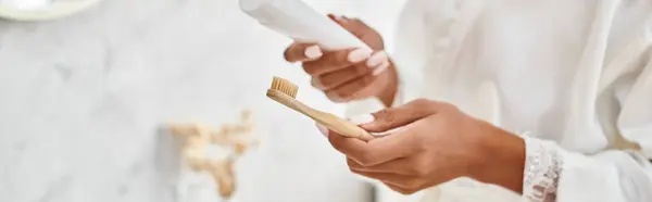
camera distance: point (x=537, y=100) less than the bamboo toothbrush at (x=322, y=117)? (Y/N)
N
Can you tell how far point (x=427, y=29) is from the camera? In metres, please.
The camera is 1.46 meters from point (x=427, y=29).
Camera distance of point (x=441, y=21)? In metres, please.
Roughly 1.43 meters.
Next, the distance between point (x=537, y=100) and the bamboo toothbrush at (x=322, y=117). In metres, please.
About 0.36 meters apart.
At what distance from the camera does point (x=446, y=72) appear? In metres, please.
It's about 1.43 meters away.
What is the distance between point (x=446, y=72) and point (x=441, y=21), measured point to point? In metres, please.
About 0.06 meters.
